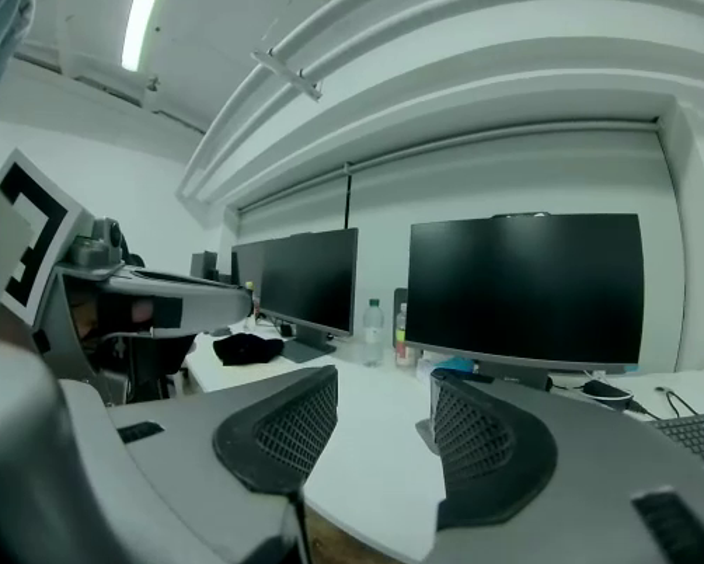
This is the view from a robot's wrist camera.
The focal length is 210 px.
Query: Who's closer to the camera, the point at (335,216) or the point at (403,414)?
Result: point at (403,414)
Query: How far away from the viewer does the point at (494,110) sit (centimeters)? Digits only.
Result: 59.2
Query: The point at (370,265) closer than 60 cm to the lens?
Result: no
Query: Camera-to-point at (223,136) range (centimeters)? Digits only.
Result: 175.7
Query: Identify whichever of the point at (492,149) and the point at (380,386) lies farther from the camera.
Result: point at (492,149)
